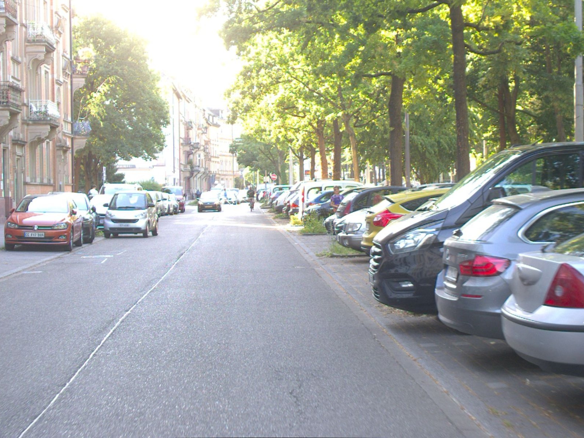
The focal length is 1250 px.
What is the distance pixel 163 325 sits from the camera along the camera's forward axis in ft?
47.4

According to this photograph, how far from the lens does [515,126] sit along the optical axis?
52316mm

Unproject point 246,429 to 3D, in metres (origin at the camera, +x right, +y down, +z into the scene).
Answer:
(-0.30, 1.37, 8.21)

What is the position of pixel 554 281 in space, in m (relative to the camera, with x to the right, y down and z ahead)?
(1.72, 0.41, 8.22)

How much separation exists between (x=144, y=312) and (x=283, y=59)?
37687 mm

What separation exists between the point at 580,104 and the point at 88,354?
34.9m

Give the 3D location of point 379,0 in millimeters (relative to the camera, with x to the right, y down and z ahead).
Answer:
(1984, -4930, 28417)

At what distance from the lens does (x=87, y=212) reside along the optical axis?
1322 inches

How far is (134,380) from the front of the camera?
33.5ft

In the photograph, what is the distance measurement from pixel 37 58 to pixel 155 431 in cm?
5174

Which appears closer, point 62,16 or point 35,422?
point 35,422

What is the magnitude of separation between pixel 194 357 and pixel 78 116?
203 ft

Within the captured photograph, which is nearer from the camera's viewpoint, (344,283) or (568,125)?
(344,283)

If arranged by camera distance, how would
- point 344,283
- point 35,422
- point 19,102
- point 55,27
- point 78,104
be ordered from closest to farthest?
point 35,422 < point 344,283 < point 19,102 < point 55,27 < point 78,104

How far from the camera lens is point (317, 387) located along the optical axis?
398 inches

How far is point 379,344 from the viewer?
41.9 ft

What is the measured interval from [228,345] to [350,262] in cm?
1323

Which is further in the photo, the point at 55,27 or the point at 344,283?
the point at 55,27

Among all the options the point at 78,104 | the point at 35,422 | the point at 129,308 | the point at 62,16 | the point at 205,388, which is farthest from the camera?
the point at 78,104

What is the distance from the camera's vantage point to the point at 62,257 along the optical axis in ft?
97.3

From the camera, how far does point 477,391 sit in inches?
385

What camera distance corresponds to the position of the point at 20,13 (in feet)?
164

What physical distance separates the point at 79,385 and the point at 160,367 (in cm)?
120
